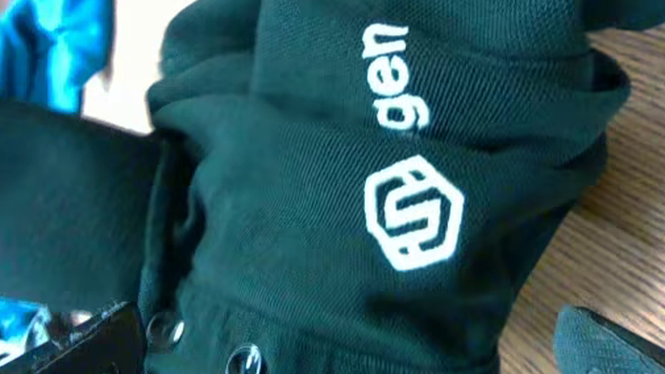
The real-world distance between the spot at (x=339, y=160) and the spot at (x=462, y=170) is approximately 27 mm.
Taking the spot at (x=644, y=87) as the reference, the spot at (x=5, y=17) is farther away by 307 mm.
A straight line from the spot at (x=663, y=138) to the spot at (x=5, y=17) would be 515 mm long.
From the lens, the spot at (x=398, y=341) is about 98 mm away.
The picture puts the spot at (x=586, y=365) at a depth of 82 mm.
The depth of the spot at (x=339, y=160) is 96 mm.
Along the camera's viewing axis, the spot at (x=462, y=170) is 85 mm out.
